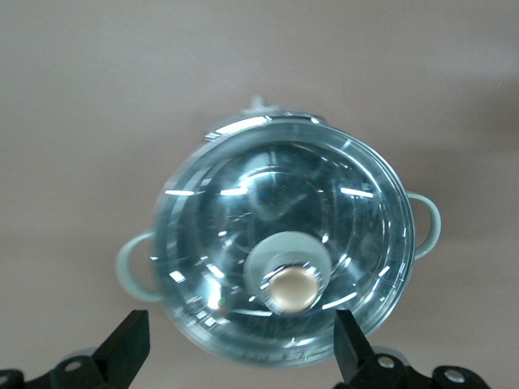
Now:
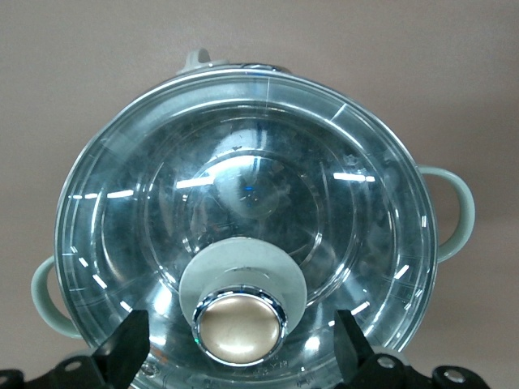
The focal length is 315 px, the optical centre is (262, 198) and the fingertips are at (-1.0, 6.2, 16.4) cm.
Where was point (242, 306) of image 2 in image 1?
[296, 275]
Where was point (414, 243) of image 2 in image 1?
[400, 244]
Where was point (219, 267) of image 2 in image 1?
[277, 250]
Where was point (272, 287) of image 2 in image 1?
[314, 263]
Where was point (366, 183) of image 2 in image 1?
[366, 198]
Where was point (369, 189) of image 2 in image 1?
[367, 202]
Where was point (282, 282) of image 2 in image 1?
[318, 261]
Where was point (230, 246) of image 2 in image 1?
[285, 237]
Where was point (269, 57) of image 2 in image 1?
[300, 97]
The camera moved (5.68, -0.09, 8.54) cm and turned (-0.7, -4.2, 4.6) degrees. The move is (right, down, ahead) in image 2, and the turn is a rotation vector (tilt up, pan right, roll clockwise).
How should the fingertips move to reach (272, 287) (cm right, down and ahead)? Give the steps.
In image 1: (314, 263)
Lens distortion: small
With the camera's turn undone = (314, 263) rotated by (0.7, 4.2, -4.6) degrees = (343, 255)
Parallax in x = 343 - 272 = 71 px
Pixels from centre = 343 - 262 = 81 px
Depth = (focal length × move right - pixels from centre × move ahead) / parallax = (315 × 5.68 - 81 × 8.54) / 71 = (1789.2 - 691.74) / 71 = 1097.46 / 71 = 15.5 cm
Right of the camera = (x - centre x) × depth / focal length = (272 - 262) × 15.5 / 315 = 0.5 cm
Down from the camera = (y - centre y) × depth / focal length = (287 - 198) × 15.5 / 315 = 4.4 cm
Offset = (right, down, depth) - fingertips = (0.5, 4.4, 15.5) - (-1.0, 6.2, 16.4) = (1.5, -1.8, -0.9) cm
If I closed now, would that point be between the fingertips? no
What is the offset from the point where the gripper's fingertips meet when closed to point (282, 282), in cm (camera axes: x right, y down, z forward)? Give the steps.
In image 1: (318, 261)
Lens distortion: small
With the camera's turn undone = (318, 261) rotated by (0.7, 4.2, -4.6) degrees = (347, 252)
Parallax in x = 347 - 282 = 65 px
Pixels from centre = 347 - 262 = 85 px
Depth = (focal length × move right - pixels from centre × move ahead) / parallax = (315 × 5.68 - 85 × 8.54) / 65 = (1789.2 - 725.9) / 65 = 1063.3 / 65 = 16.4 cm
Right of the camera = (x - centre x) × depth / focal length = (282 - 262) × 16.4 / 315 = 1.0 cm
Down from the camera = (y - centre y) × depth / focal length = (282 - 198) × 16.4 / 315 = 4.4 cm
Offset = (right, down, depth) - fingertips = (1.0, 4.4, 16.4) - (-1.0, 6.2, 16.4) = (2.0, -1.8, 0.0) cm
If I closed now, would that point be between the fingertips? no
